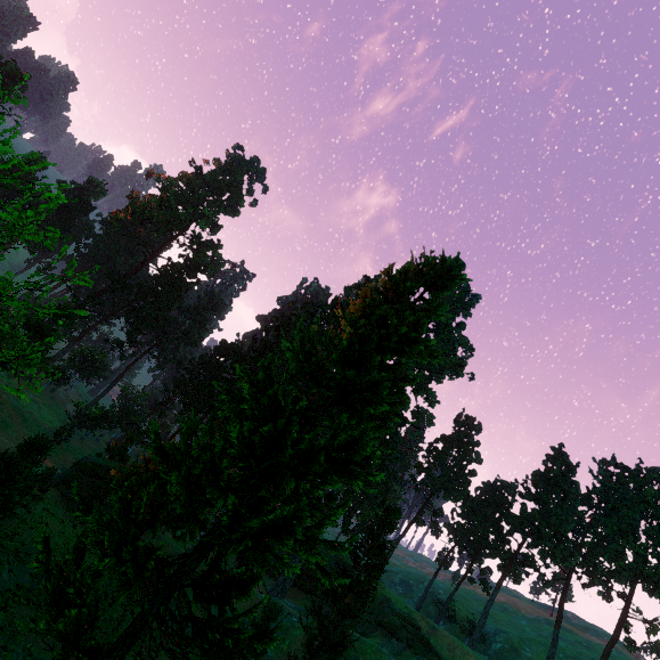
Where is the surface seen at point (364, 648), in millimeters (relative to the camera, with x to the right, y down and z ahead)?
(3130, 29051, 33111)

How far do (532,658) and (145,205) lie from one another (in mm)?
93699

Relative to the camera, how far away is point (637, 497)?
170 ft

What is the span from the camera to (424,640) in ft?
133

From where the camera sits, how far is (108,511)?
30211 mm

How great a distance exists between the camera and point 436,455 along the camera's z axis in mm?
58161

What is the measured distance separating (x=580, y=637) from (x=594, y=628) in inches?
415

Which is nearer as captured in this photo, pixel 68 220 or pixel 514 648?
pixel 514 648

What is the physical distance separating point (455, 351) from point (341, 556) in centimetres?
3608

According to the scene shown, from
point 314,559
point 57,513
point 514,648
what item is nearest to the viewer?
point 314,559

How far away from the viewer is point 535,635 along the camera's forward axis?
62001 mm

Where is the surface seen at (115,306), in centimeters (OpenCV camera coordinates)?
(-4060, -458, 6948)

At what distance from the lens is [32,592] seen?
19307 mm

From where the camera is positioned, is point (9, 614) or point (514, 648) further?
point (514, 648)

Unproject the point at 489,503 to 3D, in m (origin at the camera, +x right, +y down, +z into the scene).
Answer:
(25.00, 27.10, 56.73)

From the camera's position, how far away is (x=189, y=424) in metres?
11.5

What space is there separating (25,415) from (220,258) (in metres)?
38.3

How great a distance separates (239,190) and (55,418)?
46.7 metres

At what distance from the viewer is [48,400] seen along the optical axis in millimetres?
52563

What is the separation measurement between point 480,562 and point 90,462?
5619cm

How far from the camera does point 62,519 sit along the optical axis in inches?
1097

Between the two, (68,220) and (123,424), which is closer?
(123,424)

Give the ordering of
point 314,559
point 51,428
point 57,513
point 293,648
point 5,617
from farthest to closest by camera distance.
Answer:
point 51,428 → point 293,648 → point 57,513 → point 5,617 → point 314,559
